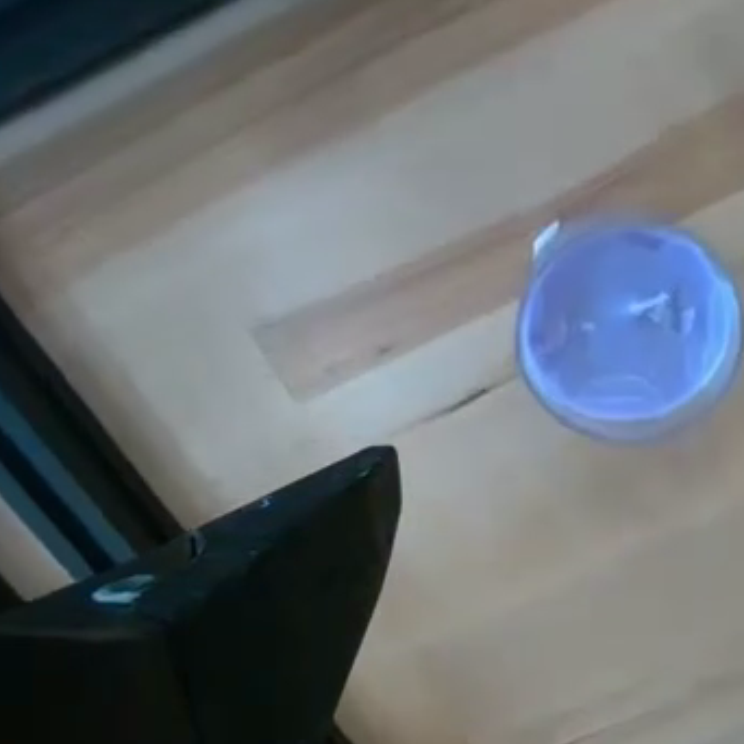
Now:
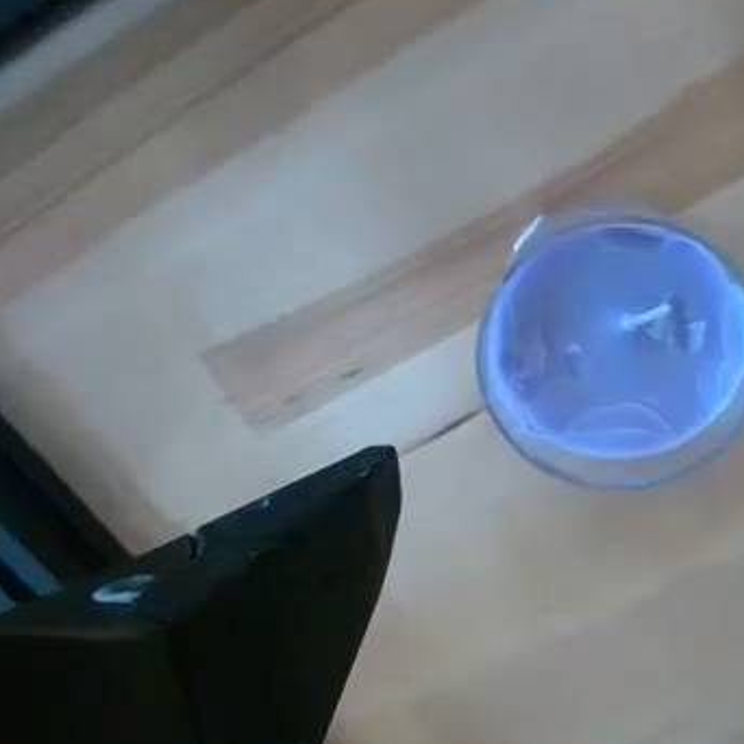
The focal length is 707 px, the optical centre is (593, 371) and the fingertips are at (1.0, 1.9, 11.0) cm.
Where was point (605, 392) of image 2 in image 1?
[613, 365]
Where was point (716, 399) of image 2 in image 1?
[701, 373]
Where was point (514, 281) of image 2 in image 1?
[544, 271]
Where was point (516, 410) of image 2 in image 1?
[540, 378]
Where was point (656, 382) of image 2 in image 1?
[654, 358]
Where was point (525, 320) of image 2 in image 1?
[552, 306]
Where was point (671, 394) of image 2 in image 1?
[665, 368]
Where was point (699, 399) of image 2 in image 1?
[687, 372]
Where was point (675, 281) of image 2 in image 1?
[672, 275]
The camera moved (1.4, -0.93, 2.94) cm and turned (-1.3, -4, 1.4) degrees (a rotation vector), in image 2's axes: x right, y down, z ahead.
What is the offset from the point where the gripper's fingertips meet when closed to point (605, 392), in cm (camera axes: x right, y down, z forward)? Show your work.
Same point in image 1: (613, 365)
Lens distortion: small
With the camera's turn undone = (613, 365) rotated by (1.3, 4, -1.4) degrees = (662, 348)
Shift in x = 662 - 605 = 57 px
Pixels from centre = 662 - 593 = 69 px
Depth = (focal length · move right - pixels from centre · move ahead) / shift = (707 · 1.4 - 69 · 2.94) / 57 = (989.8 - 202.86) / 57 = 786.94 / 57 = 13.8 cm
Right of the camera = (x - centre x) · depth / focal length = (605 - 593) · 13.8 / 707 = 0.2 cm
Down from the camera = (y - centre y) · depth / focal length = (392 - 371) · 13.8 / 707 = 0.4 cm
From the fingertips = (right, down, depth) - fingertips = (0.2, 0.4, 13.8) - (1.0, 1.9, 11.0) = (-0.8, -1.5, 2.8) cm
Would the fingertips close on that exact spot? no
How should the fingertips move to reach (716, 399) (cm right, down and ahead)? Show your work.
Same point in image 1: (701, 373)
Lens distortion: small
With the camera's turn undone = (701, 373) rotated by (1.3, 4, -1.4) degrees = (752, 354)
Shift in y = 354 - 399 = -45 px
Pixels from centre = 354 - 371 = -17 px
Depth = (focal length · move down - pixels from centre · move ahead) / shift = (707 · (-0.93) - (-17) · 2.94) / (-45) = (-657.51 - (-49.98)) / (-45) = -607.53 / (-45) = 13.5 cm
Right of the camera = (x - centre x) · depth / focal length = (716 - 593) · 13.5 / 707 = 2.3 cm
Down from the camera = (y - centre y) · depth / focal length = (399 - 371) · 13.5 / 707 = 0.5 cm
From the fingertips = (right, down, depth) - fingertips = (2.3, 0.5, 13.5) - (1.0, 1.9, 11.0) = (1.3, -1.4, 2.5) cm
Would the fingertips close on that exact spot? no
